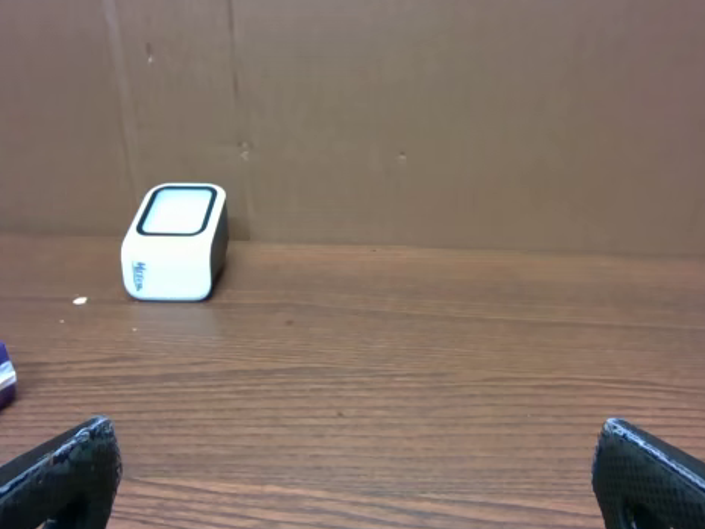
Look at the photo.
Question: What's the z-distance of pixel (96,294) from the camera in cm? Answer in a sentence.
Answer: It's about 51 cm away.

Question: Looking at this photo, is pixel (38,496) farther from the camera than pixel (337,193)? Reply YES or NO.
Answer: NO

Question: distance camera pixel (319,97)
Measure in cm. Tell me briefly.
Answer: Approximately 57 cm.

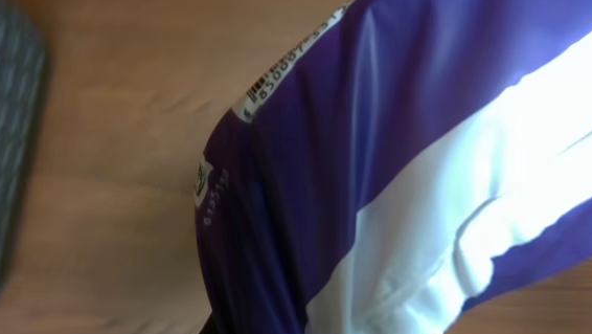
Question: What's the z-distance of pixel (547,290) from the camera in cm? Answer in a sentence.
Answer: It's about 49 cm away.

Question: distance camera pixel (33,92)
Measure in cm. Tell me briefly.
Answer: Approximately 37 cm.

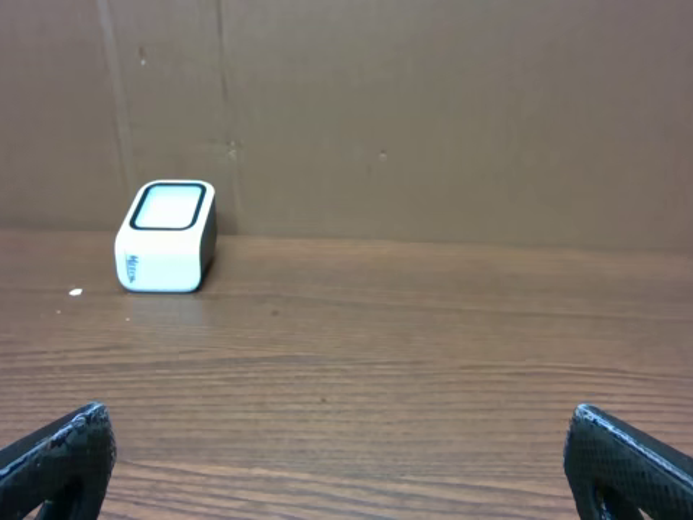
Question: What's the z-distance of pixel (260,174) from the camera in cm? Answer in a sentence.
Answer: It's about 61 cm away.

Question: distance camera pixel (604,198)
Measure in cm. Tell me briefly.
Answer: Approximately 61 cm.

